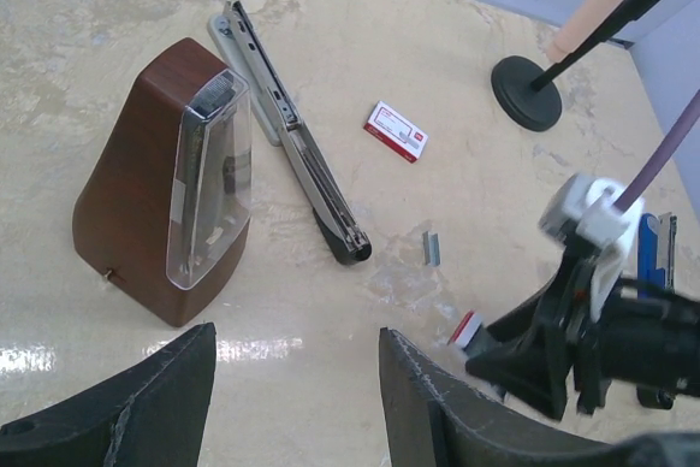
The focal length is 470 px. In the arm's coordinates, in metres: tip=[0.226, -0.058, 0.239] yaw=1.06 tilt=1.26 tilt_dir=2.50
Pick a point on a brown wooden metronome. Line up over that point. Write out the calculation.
Brown wooden metronome: pixel (164, 204)
Where the gripper would land: (190, 402)
Offset right in the picture ≈ -0.043 m
Offset up in the picture ≈ 0.085 m
Picture right, in the arm's axes = (cos(yaw), sin(yaw)) = (cos(1.06), sin(1.06)) = (0.489, 0.872)
Picture up, in the arm's axes = (-sin(yaw), cos(yaw)) = (-0.872, 0.489)
Move = offset right × picture right + offset up × picture up = -0.043 × (0.489, 0.872) + 0.085 × (-0.872, 0.489) = (-0.095, 0.004) m
Target = tip + move = (0.226, -0.058) + (-0.095, 0.004) = (0.131, -0.054) m
Distance to move = √((-0.095)² + 0.004²) = 0.095 m
Lined up to begin with (within 0.02 m)? 0.095 ≥ 0.02, so no
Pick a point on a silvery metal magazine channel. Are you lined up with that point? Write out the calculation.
Silvery metal magazine channel: pixel (233, 33)
Where the gripper would land: (190, 402)
Offset right in the picture ≈ 0.000 m
Offset up in the picture ≈ 0.342 m
Picture right, in the arm's axes = (cos(yaw), sin(yaw)) = (cos(1.06), sin(1.06)) = (0.489, 0.872)
Picture up, in the arm's axes = (-sin(yaw), cos(yaw)) = (-0.872, 0.489)
Move = offset right × picture right + offset up × picture up = 0.000 × (0.489, 0.872) + 0.342 × (-0.872, 0.489) = (-0.298, 0.167) m
Target = tip + move = (0.226, -0.058) + (-0.298, 0.167) = (-0.072, 0.109) m
Distance to move = √((-0.298)² + 0.167²) = 0.342 m
Lined up (within 0.02 m)? 0.342 ≥ 0.02, so no
